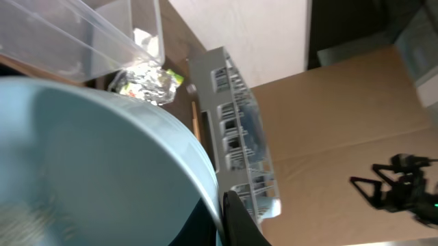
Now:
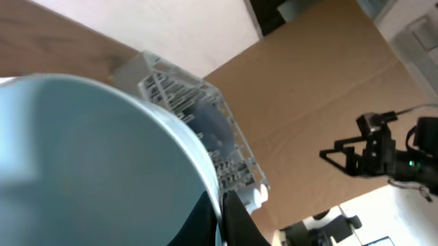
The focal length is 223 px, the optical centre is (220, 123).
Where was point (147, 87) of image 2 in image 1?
[216, 77]
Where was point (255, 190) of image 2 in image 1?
[273, 200]
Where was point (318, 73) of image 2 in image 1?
[351, 116]
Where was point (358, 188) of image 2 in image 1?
[363, 235]
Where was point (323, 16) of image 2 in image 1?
[368, 67]
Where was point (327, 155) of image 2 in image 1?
[356, 182]
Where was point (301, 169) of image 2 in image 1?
[311, 200]
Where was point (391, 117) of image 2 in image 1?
[424, 162]
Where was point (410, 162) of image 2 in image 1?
[436, 205]
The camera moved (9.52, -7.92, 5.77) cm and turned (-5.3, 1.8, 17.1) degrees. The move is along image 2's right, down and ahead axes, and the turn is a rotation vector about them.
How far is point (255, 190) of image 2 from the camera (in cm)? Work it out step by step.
Same point in image 1: (273, 200)
Lens distortion: small
Corrected for the turn = (273, 200) rotated by (5.3, -1.8, -17.1) degrees = (281, 160)
Parallax in y = 160 - 190 = -30 px
Pixels from centre = 160 - 123 = 37 px
Depth = (focal length × move down - pixels from centre × move ahead) / parallax = (223 × (-7.92) - 37 × 5.77) / (-30) = (-1766.16 - 213.49) / (-30) = -1979.65 / (-30) = 66.0 cm
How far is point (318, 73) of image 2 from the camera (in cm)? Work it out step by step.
Same point in image 1: (351, 116)
Lens distortion: small
Corrected for the turn = (351, 116) rotated by (5.3, -1.8, -17.1) degrees = (333, 59)
Parallax in x = 333 - 318 = 15 px
Pixels from centre = 333 - 220 = 113 px
Depth = (focal length × move right - pixels from centre × move ahead) / parallax = (223 × 9.52 - 113 × 5.77) / 15 = (2122.96 - 652.01) / 15 = 1470.95 / 15 = 98.1 cm
